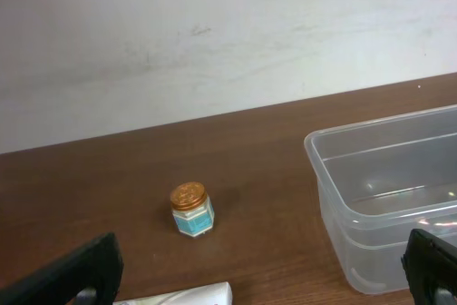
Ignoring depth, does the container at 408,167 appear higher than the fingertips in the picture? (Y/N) Y.
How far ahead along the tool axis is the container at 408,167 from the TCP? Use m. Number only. 0.217
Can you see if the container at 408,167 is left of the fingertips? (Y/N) N.
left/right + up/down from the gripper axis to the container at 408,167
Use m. right: 0.162; down: 0.100
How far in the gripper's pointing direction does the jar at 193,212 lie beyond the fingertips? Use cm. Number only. 17.9
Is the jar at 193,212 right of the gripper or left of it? left
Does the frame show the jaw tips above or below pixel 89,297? Above.
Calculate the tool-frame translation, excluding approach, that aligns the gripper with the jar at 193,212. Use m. left: 0.077; down: 0.134
